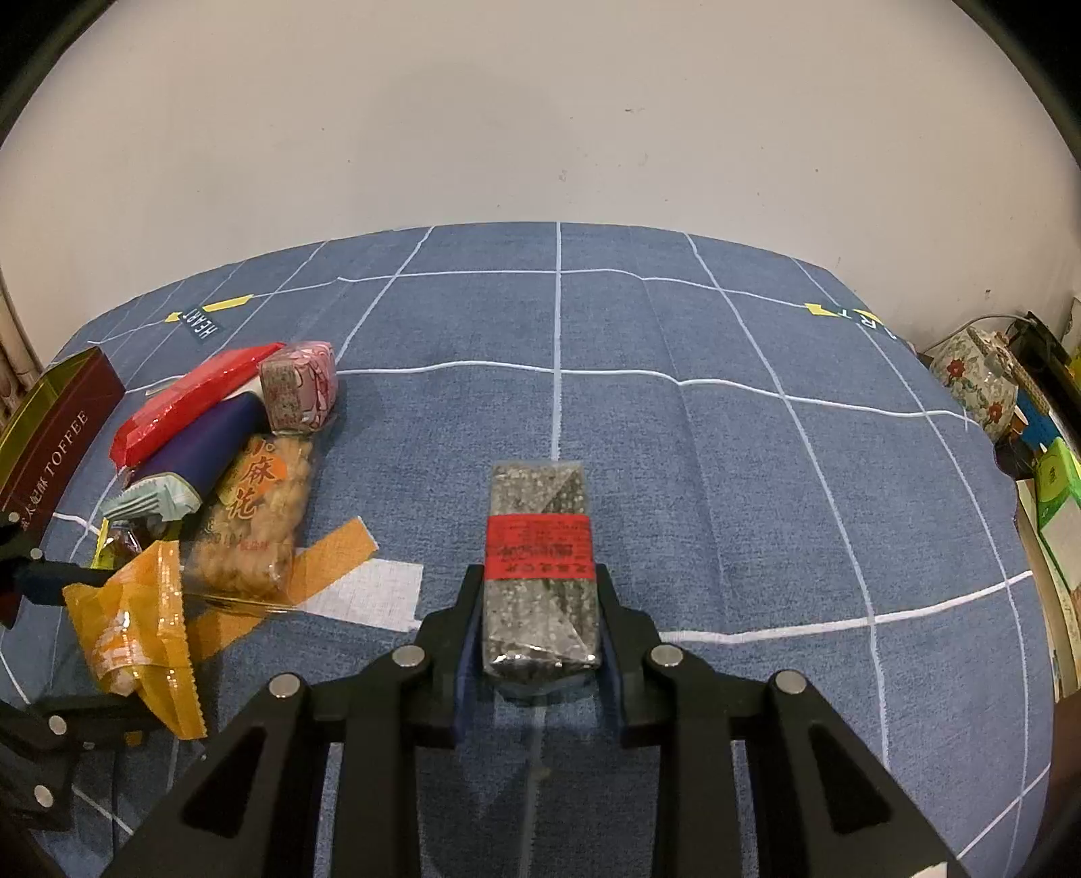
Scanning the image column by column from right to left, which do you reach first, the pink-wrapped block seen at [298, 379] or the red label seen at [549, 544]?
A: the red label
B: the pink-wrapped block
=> A
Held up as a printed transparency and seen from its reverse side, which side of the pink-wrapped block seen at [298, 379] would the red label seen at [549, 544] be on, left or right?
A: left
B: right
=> A
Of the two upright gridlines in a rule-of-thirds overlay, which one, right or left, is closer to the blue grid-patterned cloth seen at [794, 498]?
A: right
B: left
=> A
